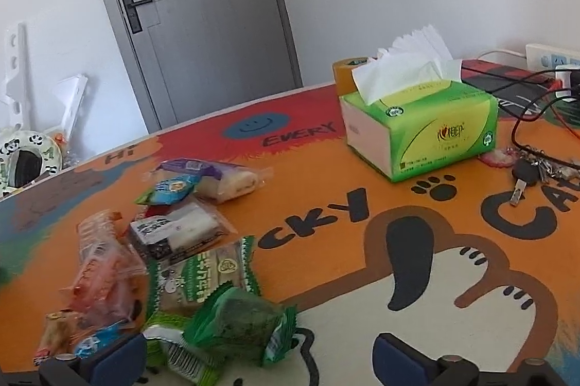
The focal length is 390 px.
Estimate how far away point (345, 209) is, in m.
0.31
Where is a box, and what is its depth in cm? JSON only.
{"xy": [422, 128], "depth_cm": 29.4}
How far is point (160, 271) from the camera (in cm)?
27.9
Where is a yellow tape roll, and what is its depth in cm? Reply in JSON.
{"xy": [342, 70], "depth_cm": 52.4}
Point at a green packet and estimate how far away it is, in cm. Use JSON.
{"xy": [236, 323], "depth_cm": 19.5}
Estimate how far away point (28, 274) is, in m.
0.35
